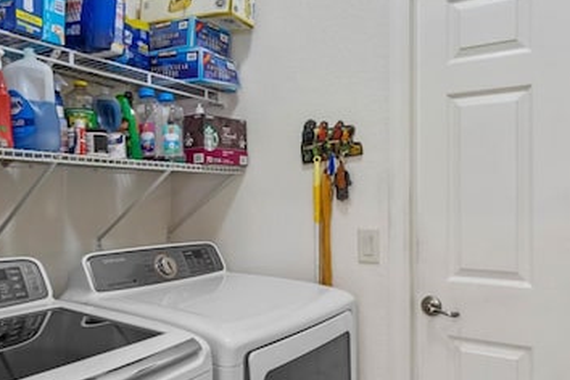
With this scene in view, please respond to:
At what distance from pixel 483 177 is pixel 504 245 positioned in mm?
232

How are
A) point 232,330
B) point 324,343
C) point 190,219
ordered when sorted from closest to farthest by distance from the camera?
point 232,330 → point 324,343 → point 190,219

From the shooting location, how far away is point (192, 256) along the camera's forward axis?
2.01m

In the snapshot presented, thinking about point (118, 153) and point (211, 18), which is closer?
point (118, 153)

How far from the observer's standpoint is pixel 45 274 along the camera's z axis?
1.64 meters

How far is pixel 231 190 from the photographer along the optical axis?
2.23 metres

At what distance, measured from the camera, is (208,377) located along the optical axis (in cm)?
117

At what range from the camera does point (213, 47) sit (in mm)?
2079

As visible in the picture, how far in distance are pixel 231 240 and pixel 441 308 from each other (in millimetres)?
876

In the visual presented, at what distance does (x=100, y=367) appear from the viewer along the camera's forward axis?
0.96 meters

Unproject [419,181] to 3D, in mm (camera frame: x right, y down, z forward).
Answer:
(475, -30, 1913)

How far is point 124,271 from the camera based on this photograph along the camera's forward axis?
1701mm

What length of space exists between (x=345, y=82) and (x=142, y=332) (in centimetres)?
118

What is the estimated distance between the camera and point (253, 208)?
2169 millimetres

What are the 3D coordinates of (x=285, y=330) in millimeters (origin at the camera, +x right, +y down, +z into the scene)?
(0, 372, 1384)

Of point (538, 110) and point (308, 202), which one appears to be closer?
point (538, 110)

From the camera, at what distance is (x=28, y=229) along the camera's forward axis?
178 cm

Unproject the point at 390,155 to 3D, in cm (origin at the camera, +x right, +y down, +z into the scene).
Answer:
(36, -12, 187)

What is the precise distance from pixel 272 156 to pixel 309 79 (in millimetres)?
332

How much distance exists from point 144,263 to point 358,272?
2.51ft

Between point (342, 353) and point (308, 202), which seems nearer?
point (342, 353)

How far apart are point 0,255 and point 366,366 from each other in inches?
51.5

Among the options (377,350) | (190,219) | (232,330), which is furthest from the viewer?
(190,219)
